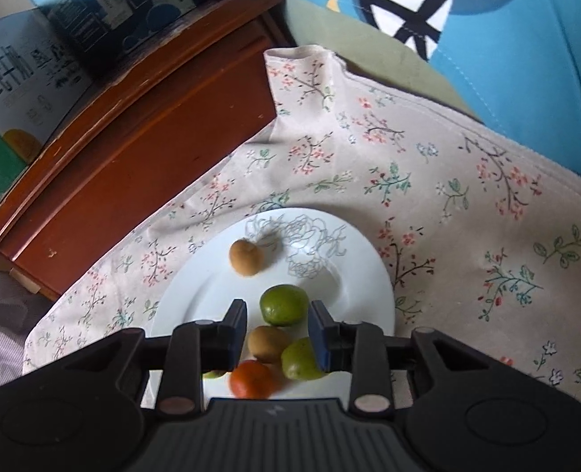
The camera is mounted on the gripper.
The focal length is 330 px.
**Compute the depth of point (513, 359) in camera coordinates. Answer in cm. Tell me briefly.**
The depth of point (513, 359) is 15.0 centimeters.

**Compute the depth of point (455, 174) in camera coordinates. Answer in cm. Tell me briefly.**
The depth of point (455, 174) is 19.3 centimeters.

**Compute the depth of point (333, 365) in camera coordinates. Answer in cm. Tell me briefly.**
The depth of point (333, 365) is 9.9 centimeters.

